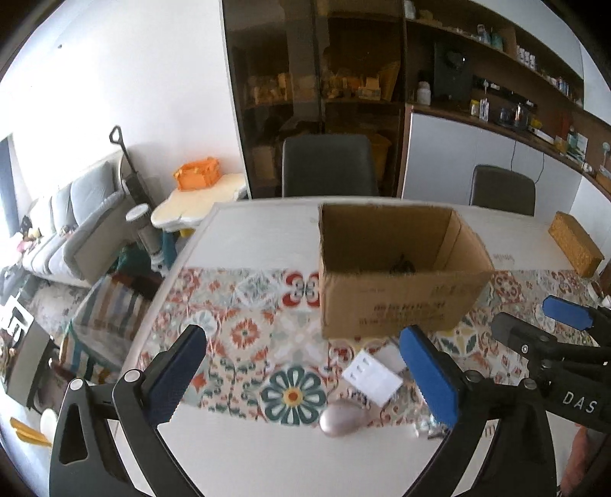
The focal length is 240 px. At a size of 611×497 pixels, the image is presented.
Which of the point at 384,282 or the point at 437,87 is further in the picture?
the point at 437,87

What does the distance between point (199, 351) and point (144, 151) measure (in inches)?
82.31

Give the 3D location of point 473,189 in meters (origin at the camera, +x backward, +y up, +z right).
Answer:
(-0.611, 0.235, 0.572)

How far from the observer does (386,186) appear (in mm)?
1275

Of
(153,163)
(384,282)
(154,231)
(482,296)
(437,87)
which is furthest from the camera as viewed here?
(153,163)

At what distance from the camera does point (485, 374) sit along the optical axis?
0.263m

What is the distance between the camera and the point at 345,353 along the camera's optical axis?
334 millimetres

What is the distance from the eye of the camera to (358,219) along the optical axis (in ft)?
1.184

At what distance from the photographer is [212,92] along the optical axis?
1.189m

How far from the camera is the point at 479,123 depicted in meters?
0.758

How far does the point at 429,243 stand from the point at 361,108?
3.172ft

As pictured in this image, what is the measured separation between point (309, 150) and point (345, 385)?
0.864 m

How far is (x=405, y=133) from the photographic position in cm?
93.9

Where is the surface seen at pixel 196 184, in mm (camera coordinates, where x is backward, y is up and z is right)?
(-1419, 508, -722)

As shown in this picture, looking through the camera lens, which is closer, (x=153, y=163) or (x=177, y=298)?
(x=177, y=298)

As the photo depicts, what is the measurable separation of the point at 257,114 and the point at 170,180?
1.064 metres

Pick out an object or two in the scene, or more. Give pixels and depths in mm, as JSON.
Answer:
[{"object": "cardboard box", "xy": [397, 306], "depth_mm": 276}, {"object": "patterned cloth", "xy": [244, 328], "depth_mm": 379}]

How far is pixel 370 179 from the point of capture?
0.919 metres
